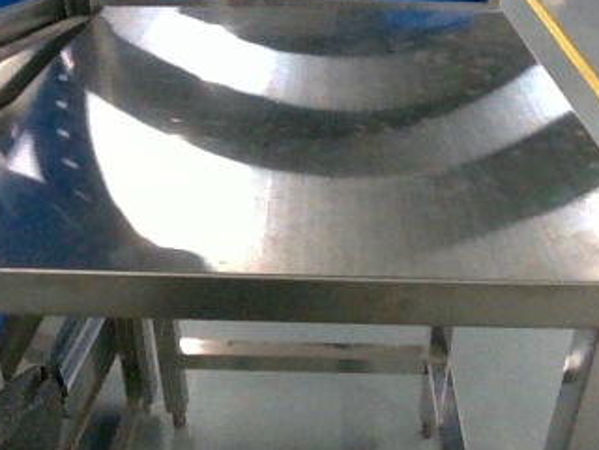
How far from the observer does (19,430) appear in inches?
3.35

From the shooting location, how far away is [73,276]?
0.487 meters

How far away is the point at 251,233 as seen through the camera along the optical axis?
0.531 m

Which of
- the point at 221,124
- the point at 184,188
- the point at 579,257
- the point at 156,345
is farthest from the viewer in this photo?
the point at 156,345

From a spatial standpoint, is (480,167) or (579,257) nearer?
(579,257)

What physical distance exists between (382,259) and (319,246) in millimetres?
45

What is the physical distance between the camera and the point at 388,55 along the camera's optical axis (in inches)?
34.01

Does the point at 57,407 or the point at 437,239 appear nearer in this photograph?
the point at 57,407

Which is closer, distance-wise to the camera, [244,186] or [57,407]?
[57,407]

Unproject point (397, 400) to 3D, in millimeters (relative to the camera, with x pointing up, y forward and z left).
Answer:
(-342, 1475, -191)

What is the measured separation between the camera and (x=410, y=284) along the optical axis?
0.481 metres

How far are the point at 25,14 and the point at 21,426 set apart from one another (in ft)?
2.978

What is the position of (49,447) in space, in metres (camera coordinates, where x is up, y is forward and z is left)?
(-0.029, 0.097, 0.032)

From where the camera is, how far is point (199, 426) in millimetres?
1421

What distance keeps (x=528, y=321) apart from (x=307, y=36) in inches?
21.12

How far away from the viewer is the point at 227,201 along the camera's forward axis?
0.569 metres

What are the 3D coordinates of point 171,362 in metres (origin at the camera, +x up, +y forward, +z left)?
(-0.239, 1.309, 0.223)

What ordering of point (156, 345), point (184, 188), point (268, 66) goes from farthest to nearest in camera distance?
1. point (156, 345)
2. point (268, 66)
3. point (184, 188)

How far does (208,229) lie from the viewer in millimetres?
536

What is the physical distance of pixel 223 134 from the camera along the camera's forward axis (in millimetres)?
678

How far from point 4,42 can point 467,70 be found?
514 mm

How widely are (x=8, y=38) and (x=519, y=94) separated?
56.4cm

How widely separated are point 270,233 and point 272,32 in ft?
1.539
